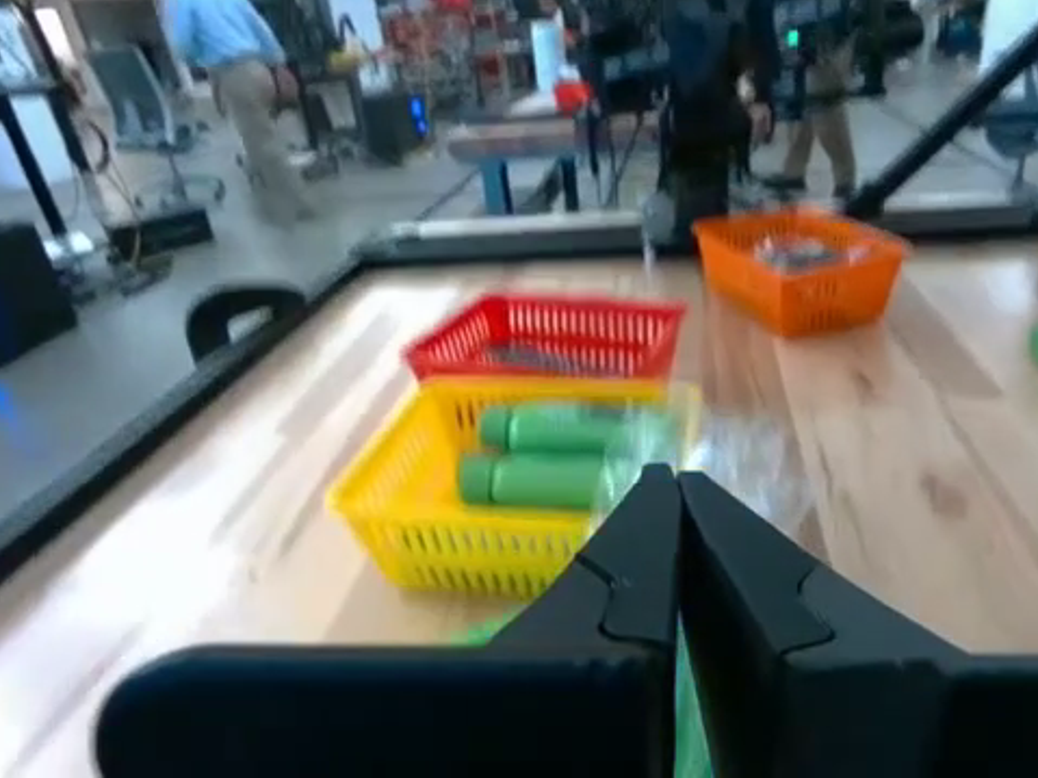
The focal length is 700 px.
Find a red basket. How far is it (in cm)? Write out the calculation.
Location: (590, 336)
Edges: (423, 336), (677, 336)
Size in the image = 677 - 423 = 254 px
Real size ≈ 18.7 cm
Depth = focal length × real size / size in the image = 700 × 18.7 / 254 = 51.5 cm
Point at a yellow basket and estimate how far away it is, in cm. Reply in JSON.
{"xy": [449, 547], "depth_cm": 34.7}
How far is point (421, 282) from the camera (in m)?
0.88
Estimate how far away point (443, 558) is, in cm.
35.2
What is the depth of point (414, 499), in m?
0.41
